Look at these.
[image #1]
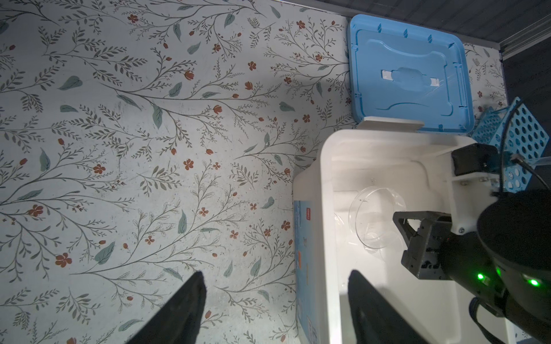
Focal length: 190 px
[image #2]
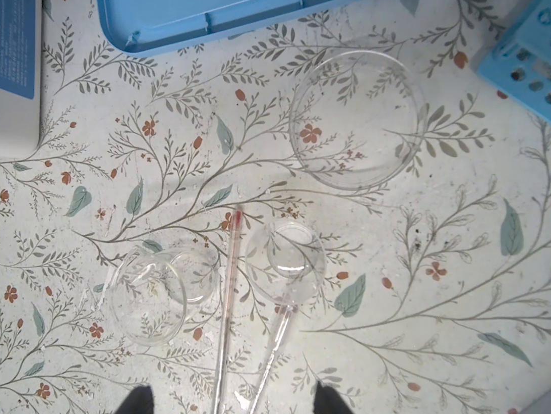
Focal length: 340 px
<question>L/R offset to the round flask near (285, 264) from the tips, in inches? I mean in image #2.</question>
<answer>1.7 inches right</answer>
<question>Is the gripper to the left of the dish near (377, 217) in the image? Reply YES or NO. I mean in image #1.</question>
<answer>YES</answer>
